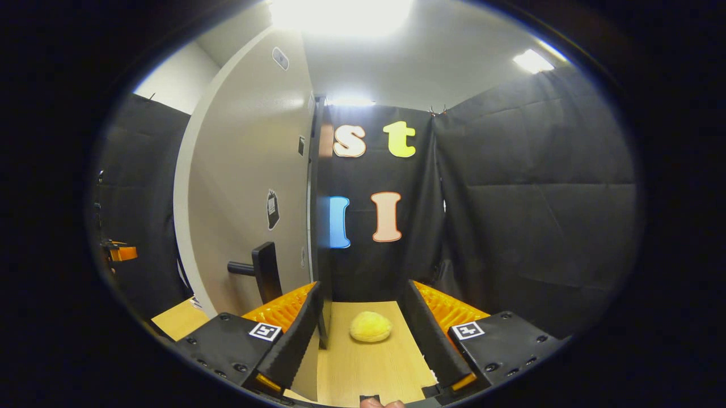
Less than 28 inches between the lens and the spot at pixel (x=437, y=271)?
no
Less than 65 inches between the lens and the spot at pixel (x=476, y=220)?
yes
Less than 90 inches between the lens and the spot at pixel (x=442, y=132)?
yes
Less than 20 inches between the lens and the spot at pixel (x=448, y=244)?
no
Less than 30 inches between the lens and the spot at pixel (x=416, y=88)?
no
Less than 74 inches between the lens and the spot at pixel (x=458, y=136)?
yes
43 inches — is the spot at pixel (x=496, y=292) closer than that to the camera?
yes
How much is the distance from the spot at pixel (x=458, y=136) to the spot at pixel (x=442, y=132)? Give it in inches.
6.3 inches
